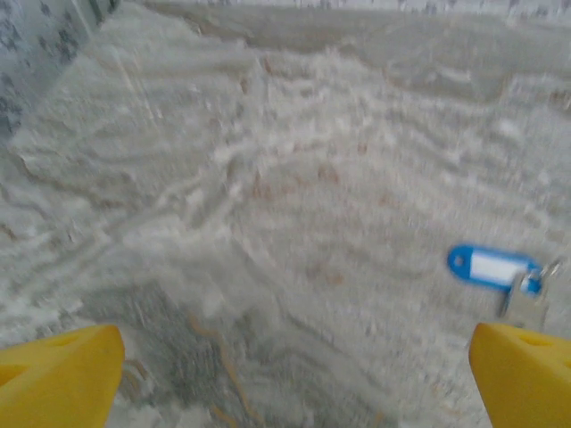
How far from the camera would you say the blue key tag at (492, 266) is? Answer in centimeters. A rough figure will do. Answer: 19 centimeters
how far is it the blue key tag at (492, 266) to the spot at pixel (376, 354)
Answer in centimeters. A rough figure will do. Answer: 8 centimeters
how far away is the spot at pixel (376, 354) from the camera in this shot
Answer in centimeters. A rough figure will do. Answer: 17 centimeters
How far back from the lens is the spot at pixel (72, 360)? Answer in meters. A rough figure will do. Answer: 0.07 meters
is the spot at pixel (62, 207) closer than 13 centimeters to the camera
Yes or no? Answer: no
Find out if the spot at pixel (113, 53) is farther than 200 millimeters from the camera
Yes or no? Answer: yes
